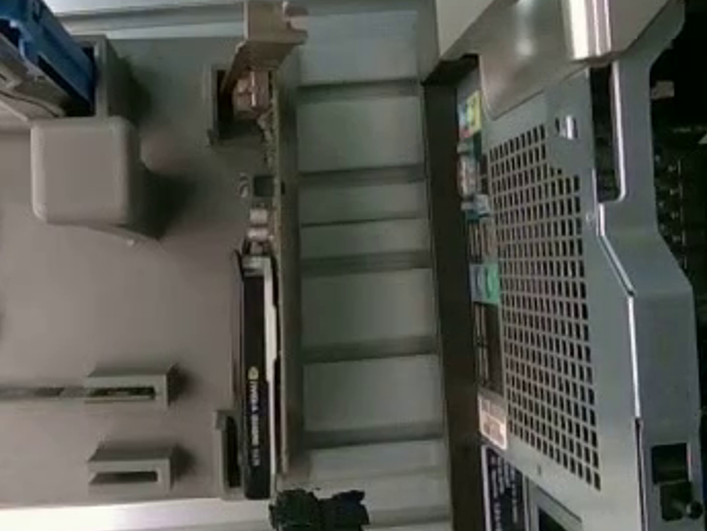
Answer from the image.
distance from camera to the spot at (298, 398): 36.1 cm
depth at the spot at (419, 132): 37.8 cm
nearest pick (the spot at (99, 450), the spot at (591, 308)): The spot at (591, 308)
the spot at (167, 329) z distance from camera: 36.1 cm
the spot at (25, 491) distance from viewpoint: 35.2 cm
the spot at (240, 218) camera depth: 36.5 cm
